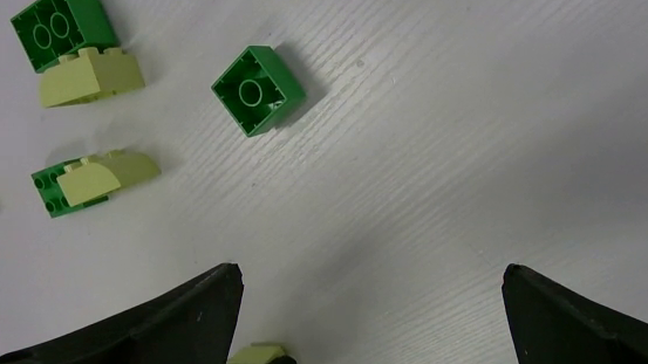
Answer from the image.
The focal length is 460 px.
1. The gripper must shift which way to line up with the green brick at (67,21), left or right?
[A] left [B] right
[A]
2. camera to the green brick at (67,21) distance pls
[A] 16 cm [B] 25 cm
[B]
